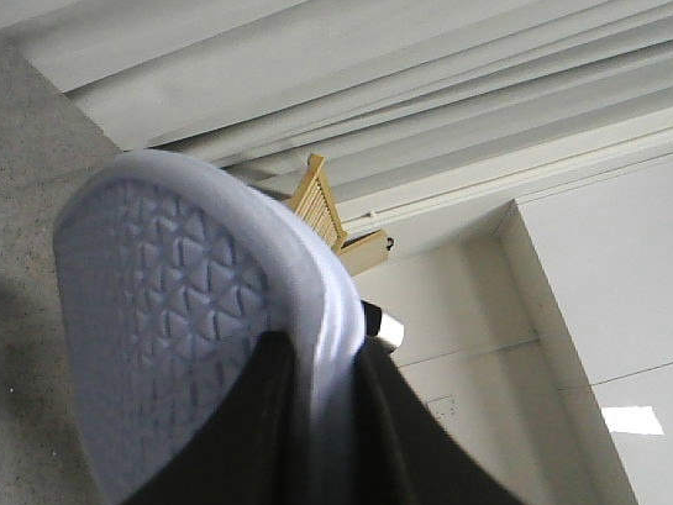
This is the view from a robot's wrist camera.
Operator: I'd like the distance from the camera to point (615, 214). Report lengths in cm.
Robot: Approx. 156 centimetres.
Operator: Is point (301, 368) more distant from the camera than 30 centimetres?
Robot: No.
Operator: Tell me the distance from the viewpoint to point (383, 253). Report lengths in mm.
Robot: Approx. 1808 millimetres.
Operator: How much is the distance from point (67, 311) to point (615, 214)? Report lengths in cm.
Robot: Approx. 160 centimetres.
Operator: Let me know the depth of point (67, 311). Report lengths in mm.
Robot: Approx. 164 millimetres.
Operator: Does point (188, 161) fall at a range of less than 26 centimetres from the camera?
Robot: Yes.
